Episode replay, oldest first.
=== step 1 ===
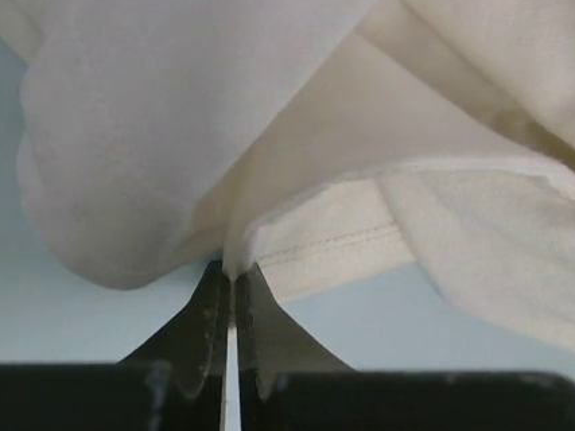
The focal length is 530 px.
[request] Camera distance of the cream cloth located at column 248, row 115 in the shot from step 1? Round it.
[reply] 9cm
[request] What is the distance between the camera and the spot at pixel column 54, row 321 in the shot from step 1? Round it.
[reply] 14cm
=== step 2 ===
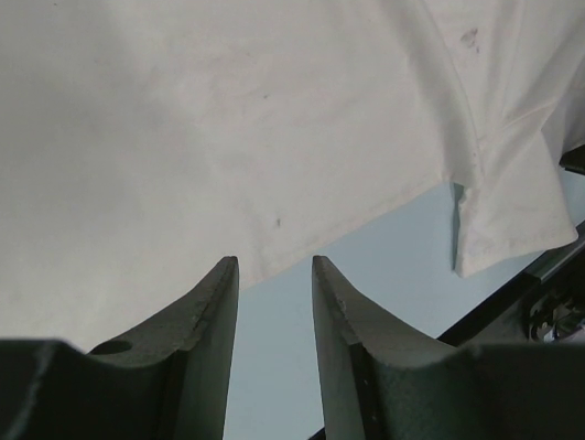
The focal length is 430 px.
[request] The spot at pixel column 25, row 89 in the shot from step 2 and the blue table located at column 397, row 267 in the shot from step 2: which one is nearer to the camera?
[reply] the spot at pixel column 25, row 89 in the shot from step 2
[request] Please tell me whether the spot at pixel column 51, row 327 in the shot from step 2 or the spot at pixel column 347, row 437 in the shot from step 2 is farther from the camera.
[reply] the spot at pixel column 51, row 327 in the shot from step 2
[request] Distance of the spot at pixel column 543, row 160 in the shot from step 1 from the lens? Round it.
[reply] 10cm
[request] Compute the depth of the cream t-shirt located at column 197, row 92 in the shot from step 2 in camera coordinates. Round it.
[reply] 21cm
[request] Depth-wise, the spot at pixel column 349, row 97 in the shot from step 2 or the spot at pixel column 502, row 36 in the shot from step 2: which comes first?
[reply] the spot at pixel column 349, row 97 in the shot from step 2
